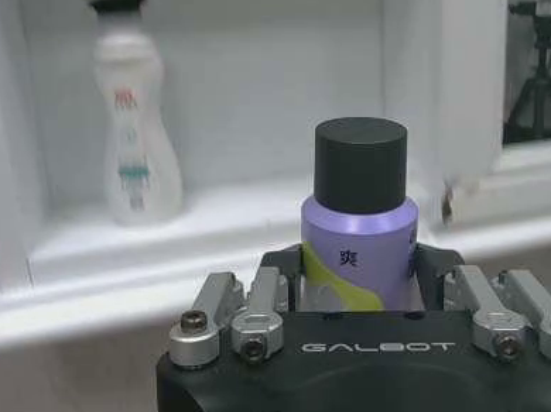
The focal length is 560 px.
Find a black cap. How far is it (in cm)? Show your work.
Location: (113, 4)
Edges: (92, 7), (143, 4)
Size in the image = sqrt((143 - 92)^2 + (7 - 4)^2) = 51 px
Physical size: about 3.2 cm
Distance = focal length * physical size / size in the image = 560 * 3.2 / 51 = 35.1 cm
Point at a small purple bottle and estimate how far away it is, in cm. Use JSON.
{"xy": [359, 219], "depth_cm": 18.1}
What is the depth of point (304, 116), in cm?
45.1
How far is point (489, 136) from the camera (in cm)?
38.0
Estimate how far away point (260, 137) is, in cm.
44.0
